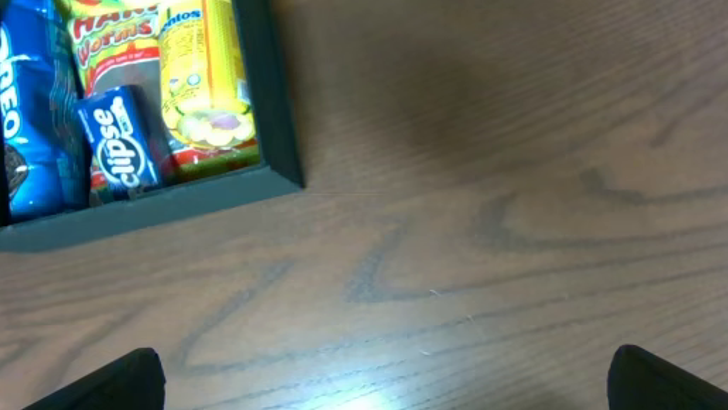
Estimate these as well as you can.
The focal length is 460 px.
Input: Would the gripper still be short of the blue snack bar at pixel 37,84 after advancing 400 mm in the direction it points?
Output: no
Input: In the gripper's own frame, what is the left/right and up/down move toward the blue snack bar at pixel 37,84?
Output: 23.5 cm left, 2.4 cm up
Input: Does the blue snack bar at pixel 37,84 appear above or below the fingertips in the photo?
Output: above
